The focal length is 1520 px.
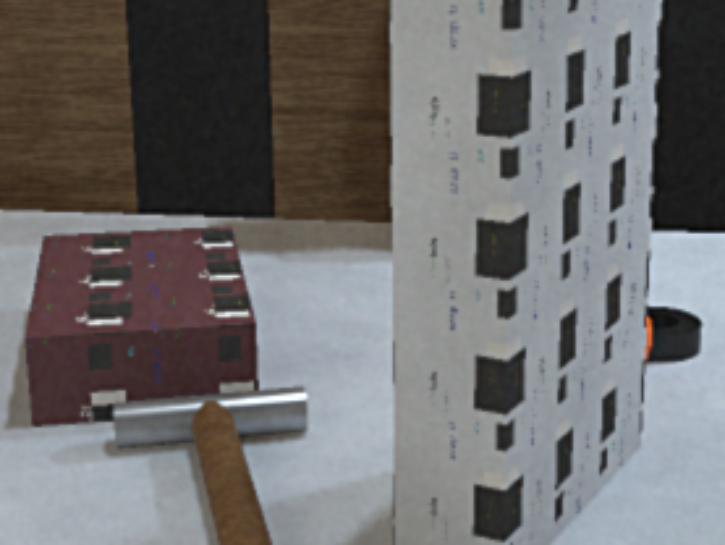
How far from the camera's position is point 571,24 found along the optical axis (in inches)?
27.08

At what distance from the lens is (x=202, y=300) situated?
0.95m

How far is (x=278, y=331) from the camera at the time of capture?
1069 mm

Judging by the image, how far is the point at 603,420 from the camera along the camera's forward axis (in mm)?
803

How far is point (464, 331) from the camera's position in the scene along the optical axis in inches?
26.81

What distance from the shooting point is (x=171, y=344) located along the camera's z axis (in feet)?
2.98

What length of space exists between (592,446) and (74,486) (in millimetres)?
281

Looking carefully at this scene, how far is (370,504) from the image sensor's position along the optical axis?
31.65 inches

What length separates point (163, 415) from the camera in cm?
87.0

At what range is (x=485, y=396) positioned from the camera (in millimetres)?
685

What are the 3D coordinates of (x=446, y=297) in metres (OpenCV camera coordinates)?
(0.038, 0.011, 0.681)

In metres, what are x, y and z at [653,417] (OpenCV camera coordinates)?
(0.175, 0.088, 0.909)

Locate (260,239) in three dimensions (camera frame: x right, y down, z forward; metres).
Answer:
(-0.086, -0.028, 1.292)
